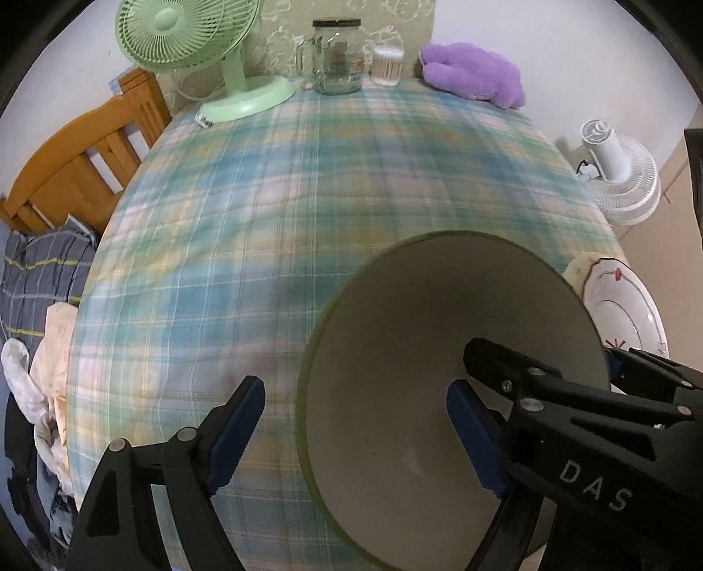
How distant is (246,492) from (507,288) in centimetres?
19.5

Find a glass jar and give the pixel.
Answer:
(336,57)

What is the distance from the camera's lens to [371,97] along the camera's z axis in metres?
0.336

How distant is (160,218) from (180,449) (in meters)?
0.268

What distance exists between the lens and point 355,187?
0.791 ft

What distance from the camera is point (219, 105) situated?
302 mm

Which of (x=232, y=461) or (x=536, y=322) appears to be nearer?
(x=232, y=461)

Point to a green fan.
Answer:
(198, 48)

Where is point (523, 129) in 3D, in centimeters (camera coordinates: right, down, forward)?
(30.7, -32.0, 33.7)

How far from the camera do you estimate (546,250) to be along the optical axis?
0.223 m

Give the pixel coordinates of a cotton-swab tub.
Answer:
[389,66]

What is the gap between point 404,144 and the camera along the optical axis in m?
0.277

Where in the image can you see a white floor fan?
(620, 176)

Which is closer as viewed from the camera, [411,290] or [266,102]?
[411,290]

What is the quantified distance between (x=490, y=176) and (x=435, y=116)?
146 millimetres

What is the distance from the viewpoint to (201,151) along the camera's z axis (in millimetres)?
274

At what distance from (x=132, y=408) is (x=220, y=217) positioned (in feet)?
0.621

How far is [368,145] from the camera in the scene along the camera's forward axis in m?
0.272

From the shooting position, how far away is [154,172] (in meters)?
0.261

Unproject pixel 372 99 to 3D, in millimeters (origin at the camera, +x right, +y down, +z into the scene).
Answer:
(29, -324, 332)

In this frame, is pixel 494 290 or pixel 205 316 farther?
pixel 205 316

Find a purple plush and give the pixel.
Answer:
(475,73)
